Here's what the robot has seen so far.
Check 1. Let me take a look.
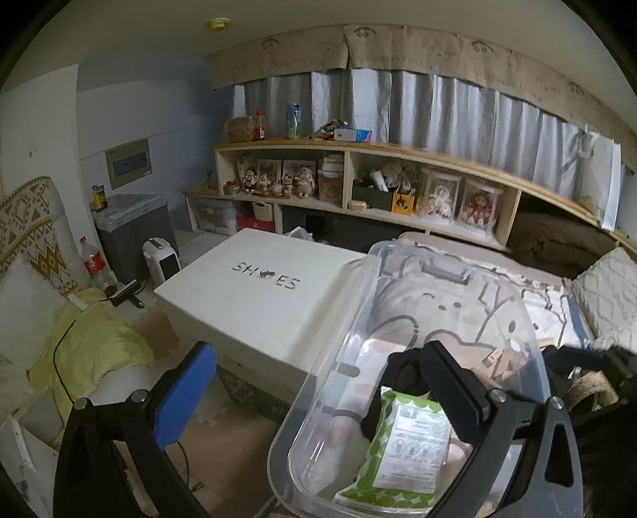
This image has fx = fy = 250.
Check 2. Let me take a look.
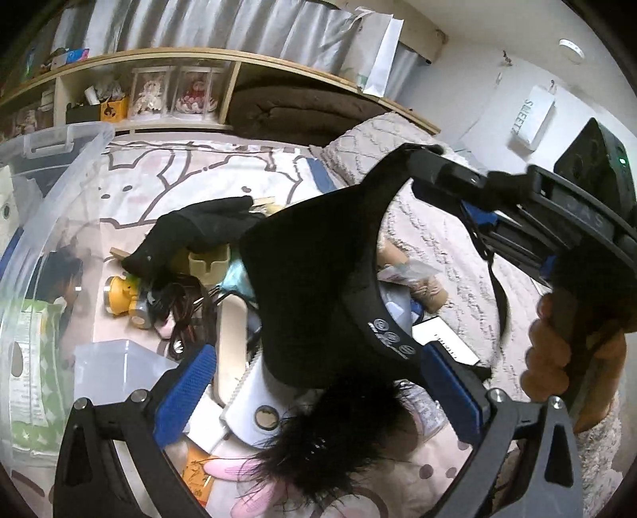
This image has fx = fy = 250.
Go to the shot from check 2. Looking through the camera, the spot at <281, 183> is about 57.7 centimeters away.
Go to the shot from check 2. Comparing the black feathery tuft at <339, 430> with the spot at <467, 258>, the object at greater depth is the spot at <467, 258>.
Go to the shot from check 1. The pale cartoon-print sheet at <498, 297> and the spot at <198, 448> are 62.4 centimeters apart.
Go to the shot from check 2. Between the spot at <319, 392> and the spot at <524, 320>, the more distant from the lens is the spot at <524, 320>.
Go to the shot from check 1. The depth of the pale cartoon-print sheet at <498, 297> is 32.1 centimeters.
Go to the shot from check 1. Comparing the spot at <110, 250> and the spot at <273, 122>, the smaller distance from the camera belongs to the spot at <110, 250>.
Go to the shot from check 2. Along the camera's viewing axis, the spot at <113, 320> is 23.2 centimeters out.
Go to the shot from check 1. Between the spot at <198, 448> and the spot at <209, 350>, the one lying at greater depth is the spot at <198, 448>.
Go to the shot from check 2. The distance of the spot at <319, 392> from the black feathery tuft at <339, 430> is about 4.7 centimeters.
